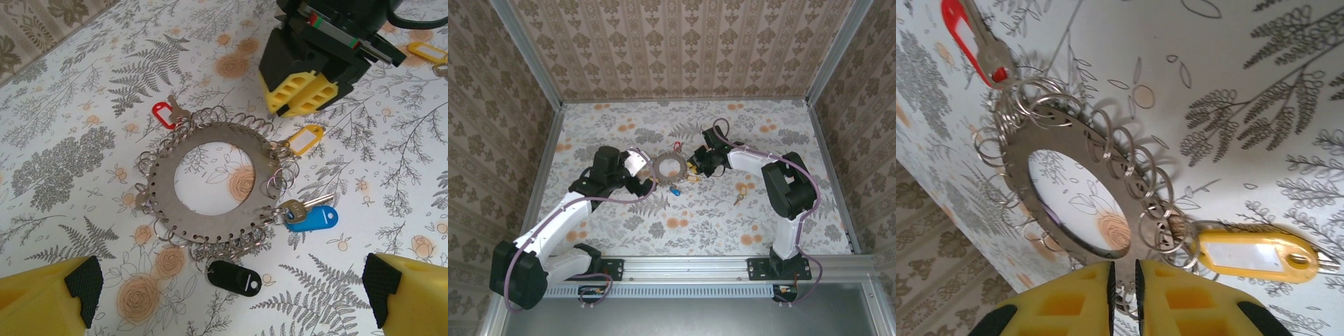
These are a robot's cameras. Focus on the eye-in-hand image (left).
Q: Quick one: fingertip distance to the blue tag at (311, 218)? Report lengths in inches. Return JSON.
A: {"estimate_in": 6.8}
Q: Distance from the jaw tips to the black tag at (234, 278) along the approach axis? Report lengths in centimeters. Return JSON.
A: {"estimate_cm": 10.2}
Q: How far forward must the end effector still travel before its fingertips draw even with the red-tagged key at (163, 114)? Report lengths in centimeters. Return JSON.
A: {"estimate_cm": 26.3}
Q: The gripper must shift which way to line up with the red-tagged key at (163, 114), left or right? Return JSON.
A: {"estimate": "left"}
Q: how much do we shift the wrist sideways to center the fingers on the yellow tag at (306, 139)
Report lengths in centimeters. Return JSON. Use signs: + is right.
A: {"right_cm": 8.3}
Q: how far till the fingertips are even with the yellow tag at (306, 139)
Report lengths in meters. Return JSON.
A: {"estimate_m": 0.206}
